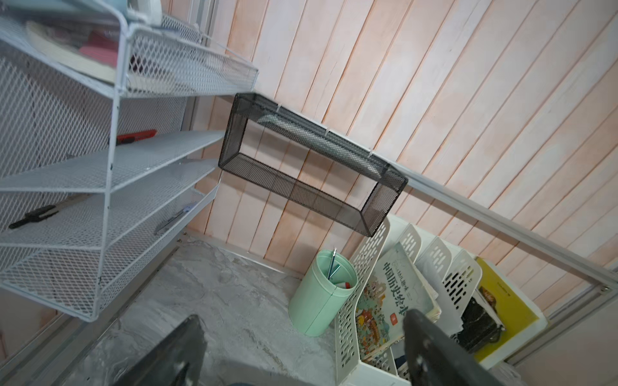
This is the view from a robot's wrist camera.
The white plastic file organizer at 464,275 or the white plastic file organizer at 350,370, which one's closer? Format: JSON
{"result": "white plastic file organizer at 350,370"}

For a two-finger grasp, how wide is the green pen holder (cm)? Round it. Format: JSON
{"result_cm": 10}

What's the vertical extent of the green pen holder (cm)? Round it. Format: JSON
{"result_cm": 15}

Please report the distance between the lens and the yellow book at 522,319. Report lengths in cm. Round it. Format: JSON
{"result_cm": 42}

